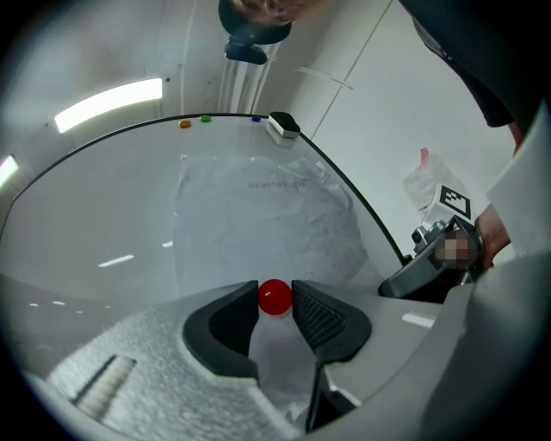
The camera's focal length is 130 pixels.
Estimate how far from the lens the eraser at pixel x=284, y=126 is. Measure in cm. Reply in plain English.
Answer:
The distance between the camera and the eraser at pixel x=284, y=126 comes out to 29.8 cm.
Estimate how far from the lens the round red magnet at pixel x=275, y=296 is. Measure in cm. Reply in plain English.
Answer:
The distance between the camera and the round red magnet at pixel x=275, y=296 comes out to 9.5 cm.
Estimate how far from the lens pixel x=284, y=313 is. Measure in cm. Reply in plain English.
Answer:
The distance between the camera and pixel x=284, y=313 comes out to 11.4 cm.
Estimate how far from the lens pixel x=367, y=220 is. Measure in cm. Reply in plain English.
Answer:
The distance between the camera and pixel x=367, y=220 comes out to 24.3 cm.
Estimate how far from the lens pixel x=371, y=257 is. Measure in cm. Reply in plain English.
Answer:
The distance between the camera and pixel x=371, y=257 comes out to 19.5 cm.
